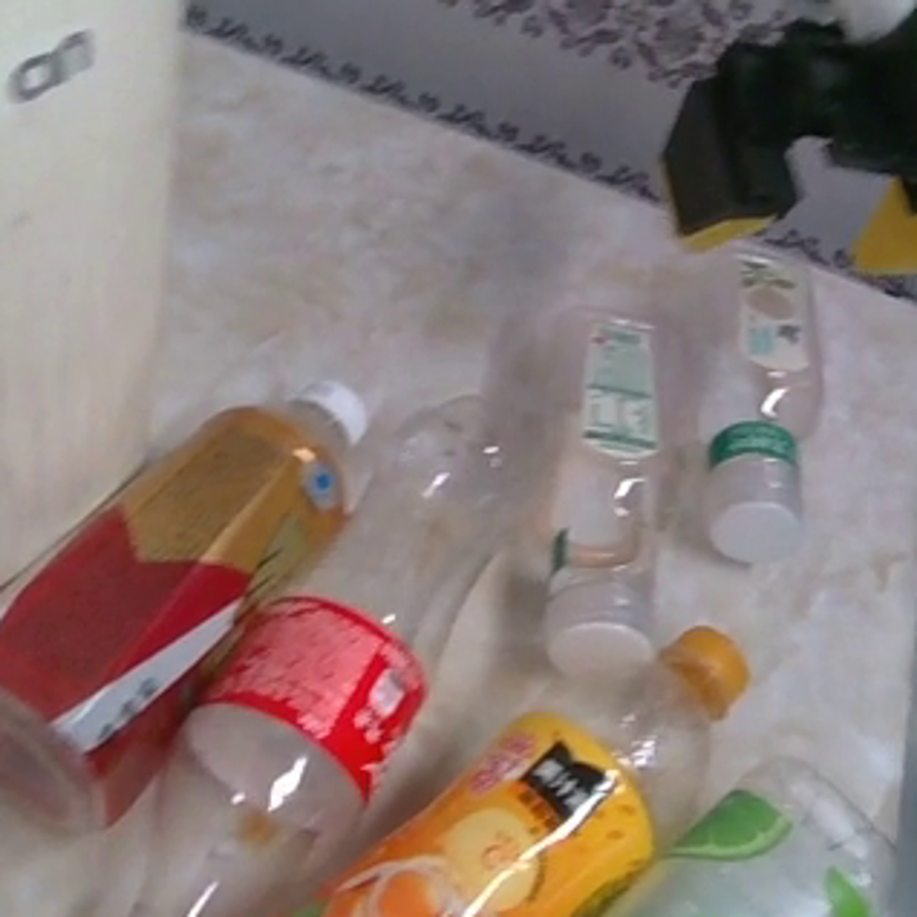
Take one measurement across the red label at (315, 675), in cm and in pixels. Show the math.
Real size ≈ 6.0 cm
Edges: (243, 635), (409, 729)
Size in the image = √((409 − 243)² + (729 − 635)²) = 191 px
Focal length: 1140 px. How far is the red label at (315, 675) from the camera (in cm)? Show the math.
Distance = focal length × real size ÷ size in the image = 1140 × 6.0 ÷ 191 = 35.8 cm
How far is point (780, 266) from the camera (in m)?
0.563
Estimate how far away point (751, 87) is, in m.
0.406
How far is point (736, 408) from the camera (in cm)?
50.6
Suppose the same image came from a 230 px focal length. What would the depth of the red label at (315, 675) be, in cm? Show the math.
Distance = focal length × real size ÷ size in the image = 230 × 6.0 ÷ 191 = 7.2 cm
